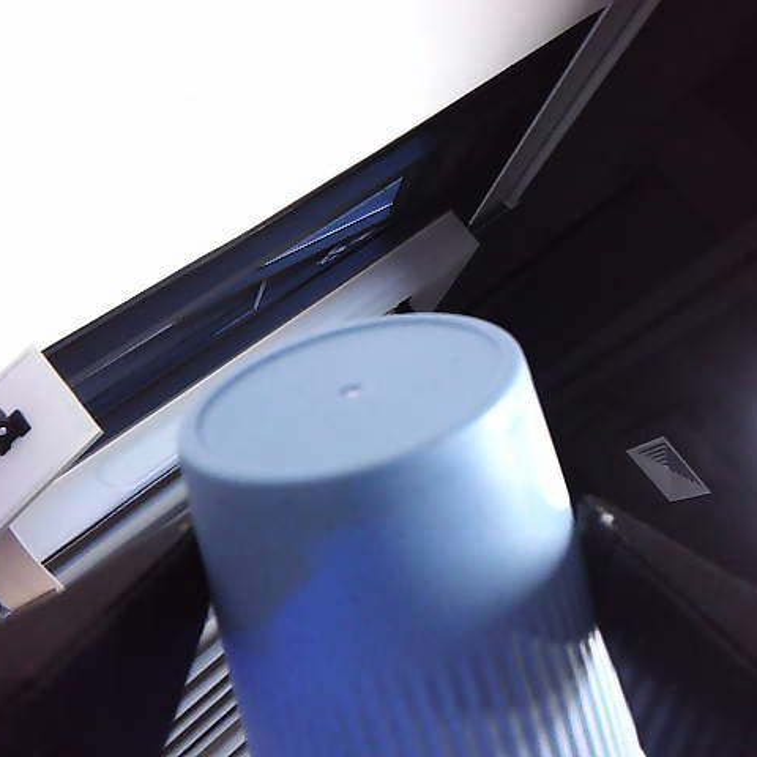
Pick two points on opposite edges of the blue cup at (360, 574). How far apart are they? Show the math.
Physical span ≈ 5.7 cm
Endpoints: (216, 611), (574, 520)
Span in the image = sqrt((574 - 216)^2 + (611 - 520)^2) = 369 px
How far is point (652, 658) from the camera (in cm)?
10.3
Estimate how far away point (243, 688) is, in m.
0.109
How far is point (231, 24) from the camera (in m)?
1.107
